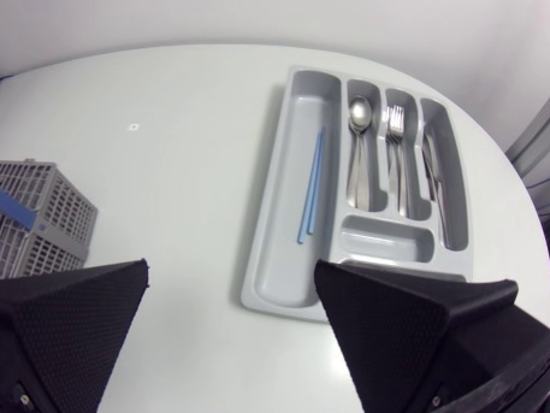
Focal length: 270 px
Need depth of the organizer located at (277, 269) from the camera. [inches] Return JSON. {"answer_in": 12.4}
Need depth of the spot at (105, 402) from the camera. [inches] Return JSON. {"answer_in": 8.8}
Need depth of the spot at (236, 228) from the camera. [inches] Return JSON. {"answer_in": 13.2}
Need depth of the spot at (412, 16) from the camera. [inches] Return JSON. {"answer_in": 16.2}
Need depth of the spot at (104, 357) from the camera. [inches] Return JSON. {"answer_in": 2.6}
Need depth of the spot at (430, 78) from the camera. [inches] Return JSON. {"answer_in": 21.6}
